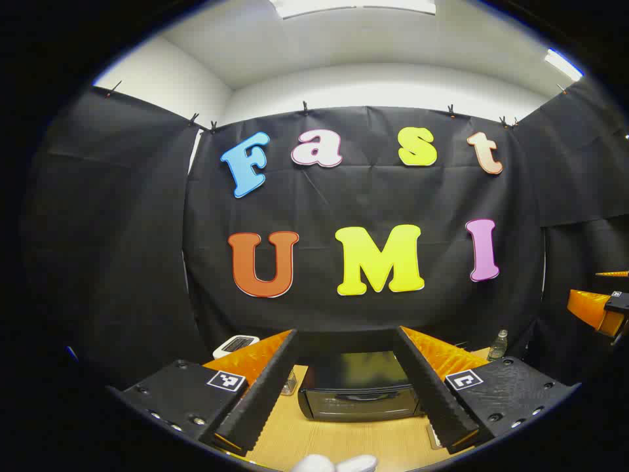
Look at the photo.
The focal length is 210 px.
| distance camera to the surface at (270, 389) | 7.6 cm |
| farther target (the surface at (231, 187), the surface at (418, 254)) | the surface at (231, 187) |
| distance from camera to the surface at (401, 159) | 80.3 cm |
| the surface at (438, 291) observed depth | 65.8 cm |
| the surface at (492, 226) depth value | 64.1 cm |
